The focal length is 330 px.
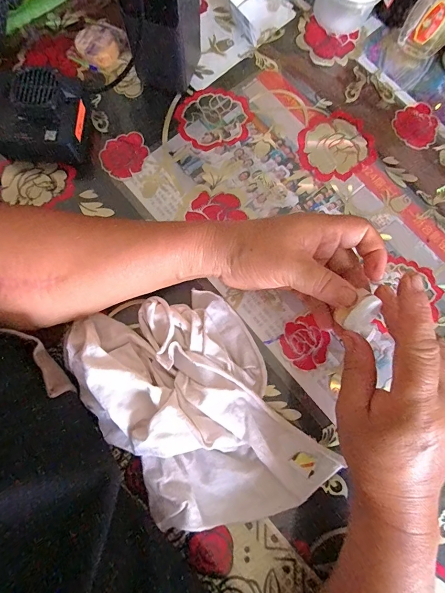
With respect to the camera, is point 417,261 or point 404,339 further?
point 417,261

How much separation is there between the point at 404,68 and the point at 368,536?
1.403 ft

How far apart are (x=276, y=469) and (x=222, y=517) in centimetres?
5.5

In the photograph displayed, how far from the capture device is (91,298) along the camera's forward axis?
24.7 centimetres

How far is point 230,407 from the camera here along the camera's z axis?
25.6cm

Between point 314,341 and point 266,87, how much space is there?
0.261m

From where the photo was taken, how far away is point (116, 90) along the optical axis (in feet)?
1.064

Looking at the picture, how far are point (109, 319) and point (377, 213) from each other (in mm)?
268

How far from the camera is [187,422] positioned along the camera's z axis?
23.7cm

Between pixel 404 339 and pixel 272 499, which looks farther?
pixel 272 499

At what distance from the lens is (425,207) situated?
31.8 cm

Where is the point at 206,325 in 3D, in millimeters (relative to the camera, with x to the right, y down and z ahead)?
(-14, 24, 272)

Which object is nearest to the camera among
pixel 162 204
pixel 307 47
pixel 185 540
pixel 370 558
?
pixel 370 558

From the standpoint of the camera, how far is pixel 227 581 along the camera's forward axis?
0.258 meters

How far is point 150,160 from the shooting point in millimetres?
314

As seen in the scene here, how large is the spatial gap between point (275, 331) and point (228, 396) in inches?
2.86

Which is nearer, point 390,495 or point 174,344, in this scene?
point 390,495

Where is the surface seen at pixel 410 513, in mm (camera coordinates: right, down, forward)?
(109, 126, 202)

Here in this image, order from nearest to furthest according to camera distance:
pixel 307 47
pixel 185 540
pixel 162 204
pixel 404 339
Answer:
pixel 404 339 → pixel 185 540 → pixel 162 204 → pixel 307 47

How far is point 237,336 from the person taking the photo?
0.951ft

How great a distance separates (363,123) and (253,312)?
22.5 centimetres

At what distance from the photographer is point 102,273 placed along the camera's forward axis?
0.236m

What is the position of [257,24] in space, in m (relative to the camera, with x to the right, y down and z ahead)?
(0.039, -0.306, 0.354)
